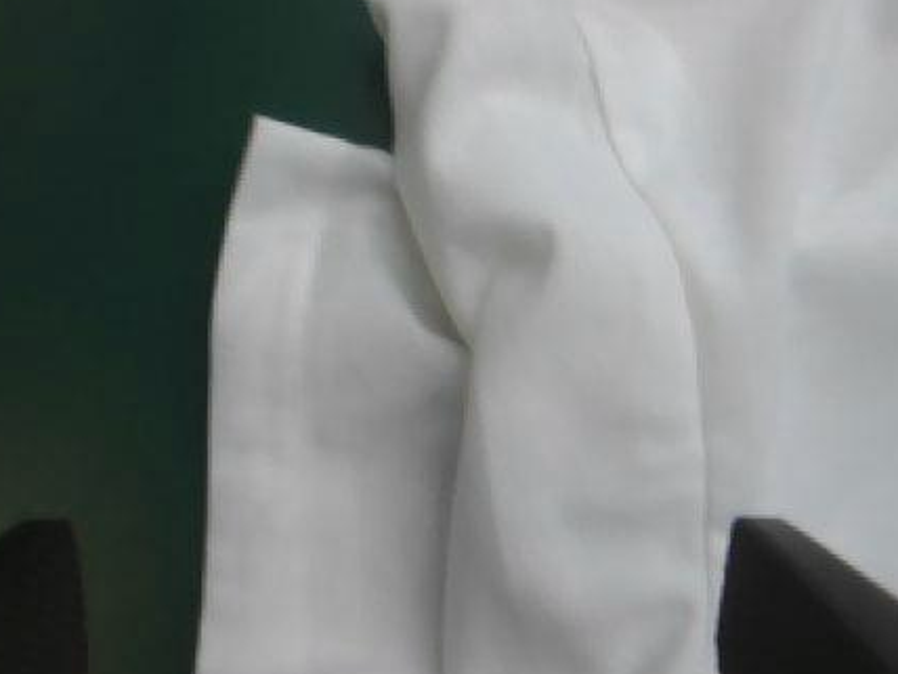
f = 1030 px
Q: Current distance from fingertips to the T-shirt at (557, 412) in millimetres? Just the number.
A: 87
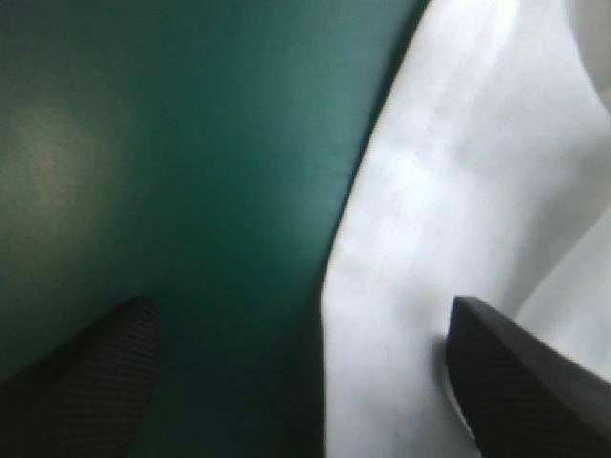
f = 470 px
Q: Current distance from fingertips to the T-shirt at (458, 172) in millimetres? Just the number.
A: 57
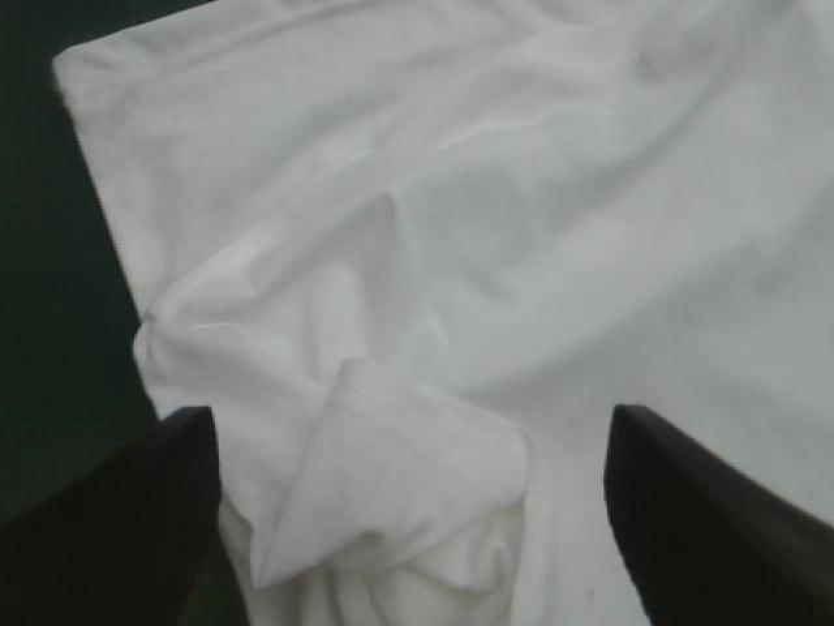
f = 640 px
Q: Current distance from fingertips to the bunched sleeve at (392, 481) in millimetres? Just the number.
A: 108
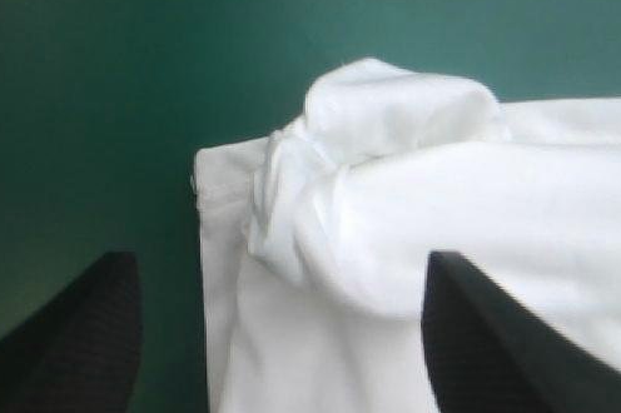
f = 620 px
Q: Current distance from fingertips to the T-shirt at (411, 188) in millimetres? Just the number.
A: 127
